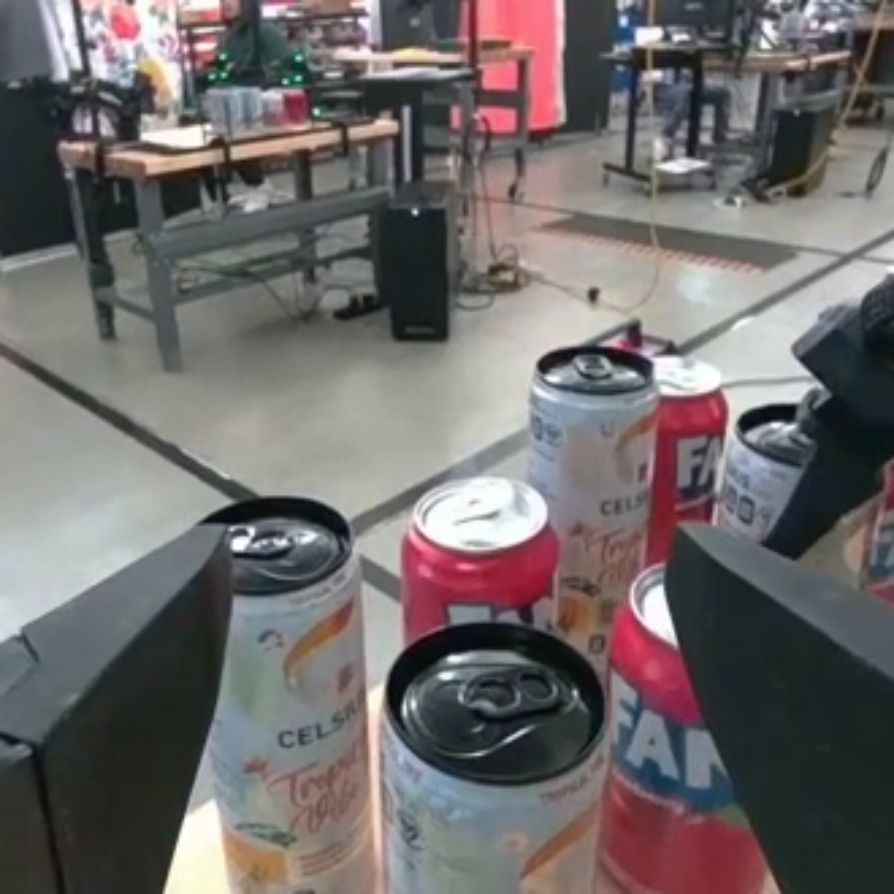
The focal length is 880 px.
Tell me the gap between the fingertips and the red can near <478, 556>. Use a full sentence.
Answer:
From the fingertips, the distance to the red can near <478, 556> comes to 22.5 centimetres.
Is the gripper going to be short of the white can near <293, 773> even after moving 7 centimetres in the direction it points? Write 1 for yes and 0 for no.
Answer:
1
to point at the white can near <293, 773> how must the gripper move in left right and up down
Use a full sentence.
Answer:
To center the white can near <293, 773> on the tool axis, the gripper moves 3.8 centimetres to the left and 15.0 centimetres down.
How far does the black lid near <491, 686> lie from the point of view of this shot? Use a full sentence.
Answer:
The black lid near <491, 686> has a depth from the camera of 21.8 centimetres.
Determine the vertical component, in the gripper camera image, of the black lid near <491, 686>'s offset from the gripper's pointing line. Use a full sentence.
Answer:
On the wrist cam picture, the black lid near <491, 686> is away from where the fingers aim, vertically, by 8.3 centimetres down.
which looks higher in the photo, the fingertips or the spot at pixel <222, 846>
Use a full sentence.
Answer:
In the photo, the fingertips appear higher than the spot at pixel <222, 846>.
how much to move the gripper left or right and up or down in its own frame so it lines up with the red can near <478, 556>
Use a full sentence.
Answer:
The sideways and vertical offset from the gripper's axis to the red can near <478, 556> is 2.6 centimetres to the right and 10.8 centimetres down.
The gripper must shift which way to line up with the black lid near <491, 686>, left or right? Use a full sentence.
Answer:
The black lid near <491, 686> lies to the gripper's right.
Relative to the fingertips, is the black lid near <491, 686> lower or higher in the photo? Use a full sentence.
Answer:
The black lid near <491, 686> is lower in the photo.
